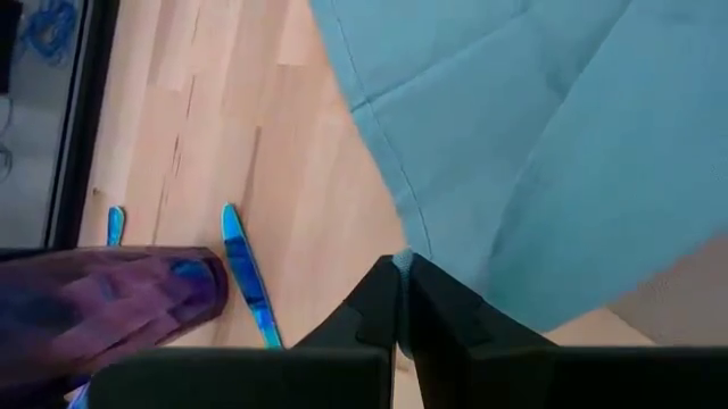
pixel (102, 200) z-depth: 33.6 cm
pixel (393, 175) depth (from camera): 22.6 cm
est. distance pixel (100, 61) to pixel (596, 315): 42.8 cm
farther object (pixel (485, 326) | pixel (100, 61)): pixel (100, 61)
